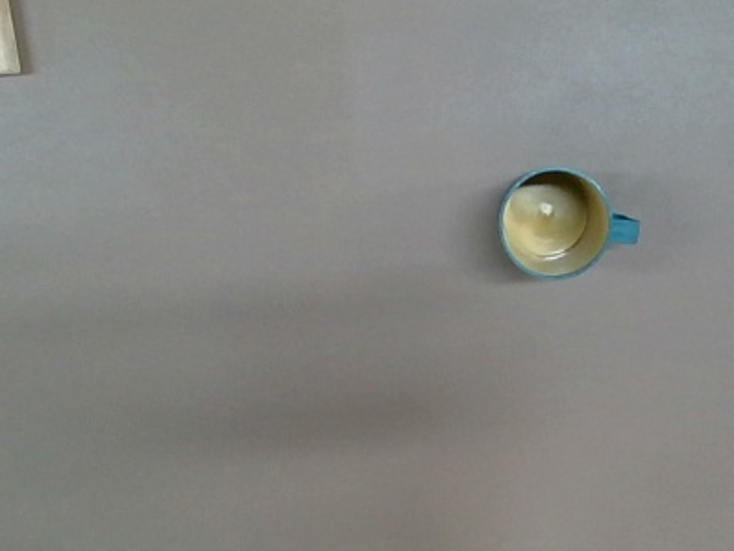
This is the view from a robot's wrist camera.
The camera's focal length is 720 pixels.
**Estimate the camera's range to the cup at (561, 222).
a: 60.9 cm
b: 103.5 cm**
a

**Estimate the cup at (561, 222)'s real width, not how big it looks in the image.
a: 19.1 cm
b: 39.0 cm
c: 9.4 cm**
c

